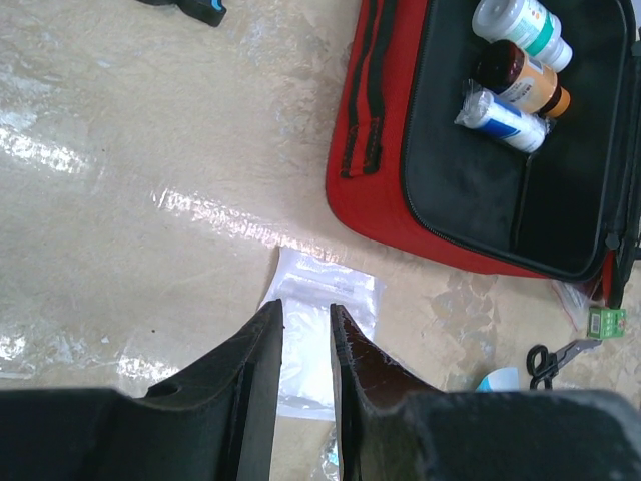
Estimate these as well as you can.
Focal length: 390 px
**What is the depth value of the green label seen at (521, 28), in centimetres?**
32.3 cm

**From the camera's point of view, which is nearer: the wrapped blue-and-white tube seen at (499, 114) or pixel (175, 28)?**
Pixel (175, 28)

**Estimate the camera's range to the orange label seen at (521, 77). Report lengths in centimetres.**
31.7 cm

